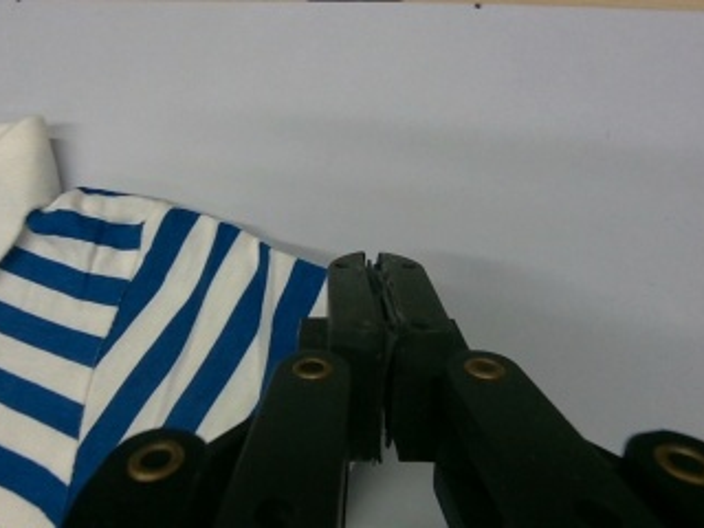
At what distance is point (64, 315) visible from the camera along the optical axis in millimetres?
143

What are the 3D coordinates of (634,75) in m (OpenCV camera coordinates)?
(0.087, -0.058, 0.150)

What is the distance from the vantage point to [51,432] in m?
0.13

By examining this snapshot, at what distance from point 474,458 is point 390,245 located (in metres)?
0.09

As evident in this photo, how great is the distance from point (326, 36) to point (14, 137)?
11.5 centimetres

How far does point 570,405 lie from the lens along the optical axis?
12.1 centimetres

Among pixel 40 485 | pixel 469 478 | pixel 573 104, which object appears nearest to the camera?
pixel 469 478

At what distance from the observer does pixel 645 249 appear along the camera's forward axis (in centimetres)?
13.2

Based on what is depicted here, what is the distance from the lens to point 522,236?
0.14m

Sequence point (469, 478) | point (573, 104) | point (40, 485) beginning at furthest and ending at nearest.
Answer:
point (573, 104) → point (40, 485) → point (469, 478)

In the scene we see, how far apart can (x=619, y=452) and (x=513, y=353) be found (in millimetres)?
32

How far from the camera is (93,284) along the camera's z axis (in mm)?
145

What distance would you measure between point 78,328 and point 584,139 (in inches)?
6.41

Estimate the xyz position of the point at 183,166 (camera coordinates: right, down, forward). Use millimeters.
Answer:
(-58, -34, 162)

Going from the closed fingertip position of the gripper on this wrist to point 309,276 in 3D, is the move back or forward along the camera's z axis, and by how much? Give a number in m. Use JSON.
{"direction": "forward", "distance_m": 0.025}

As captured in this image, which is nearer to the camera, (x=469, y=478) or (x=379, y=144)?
(x=469, y=478)

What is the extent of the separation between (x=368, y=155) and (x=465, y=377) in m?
0.10

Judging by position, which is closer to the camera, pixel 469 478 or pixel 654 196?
pixel 469 478

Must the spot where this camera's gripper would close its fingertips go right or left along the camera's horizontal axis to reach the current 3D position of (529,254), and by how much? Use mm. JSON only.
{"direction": "right", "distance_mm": 45}

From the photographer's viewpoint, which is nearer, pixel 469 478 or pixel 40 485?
pixel 469 478

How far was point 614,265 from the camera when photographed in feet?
0.43

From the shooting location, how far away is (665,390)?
4.71 inches

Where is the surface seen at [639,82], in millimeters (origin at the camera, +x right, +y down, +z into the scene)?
(88, -56, 149)

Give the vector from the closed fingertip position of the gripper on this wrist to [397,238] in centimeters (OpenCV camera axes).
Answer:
(0.9, -1.4, 3.0)

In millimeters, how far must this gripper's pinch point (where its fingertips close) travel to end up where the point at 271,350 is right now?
37

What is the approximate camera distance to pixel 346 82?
0.16 m

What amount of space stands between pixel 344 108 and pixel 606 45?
0.09m
